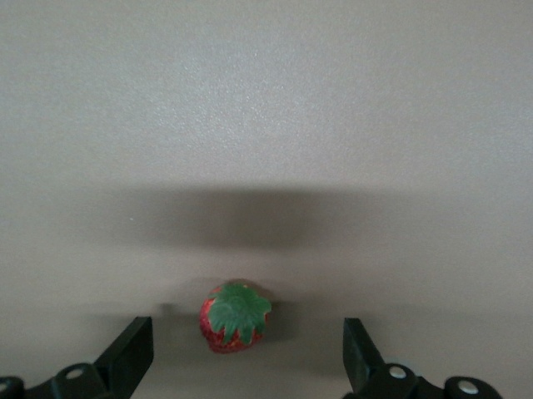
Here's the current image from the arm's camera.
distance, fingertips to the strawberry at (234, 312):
0.7 inches
